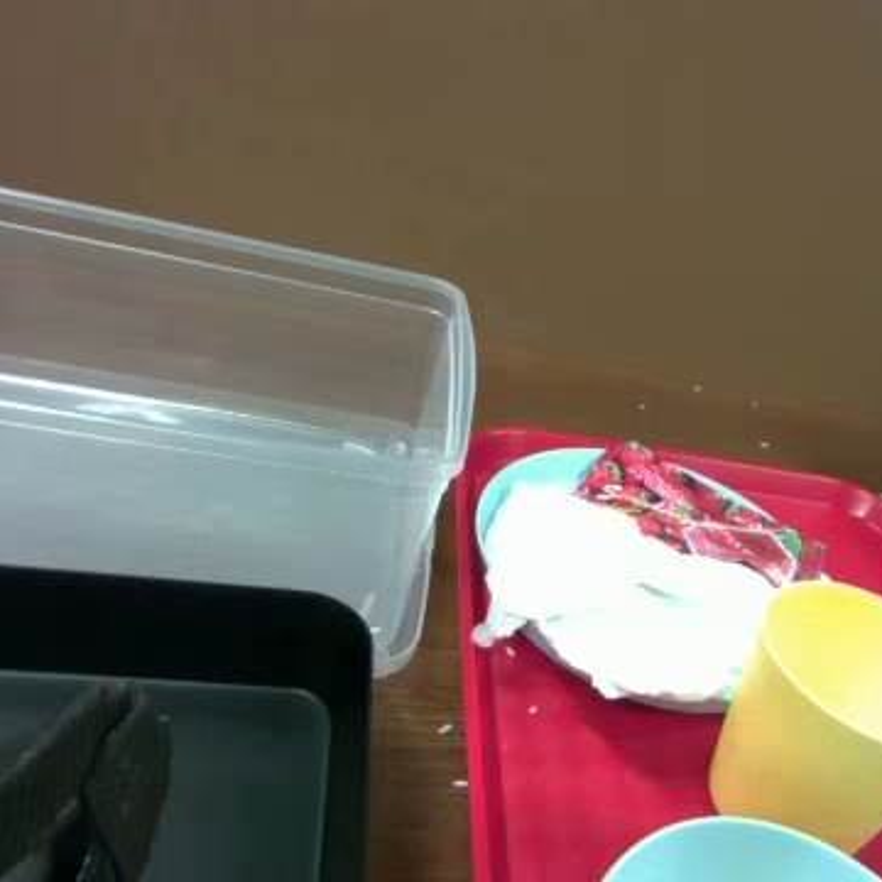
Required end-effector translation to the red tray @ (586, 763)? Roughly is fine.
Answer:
1 centimeter to the right / 17 centimeters down / 15 centimeters forward
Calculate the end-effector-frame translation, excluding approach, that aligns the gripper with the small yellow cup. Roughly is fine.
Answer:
9 centimeters to the right / 13 centimeters down
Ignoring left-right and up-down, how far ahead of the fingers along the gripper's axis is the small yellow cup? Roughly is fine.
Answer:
11 centimeters
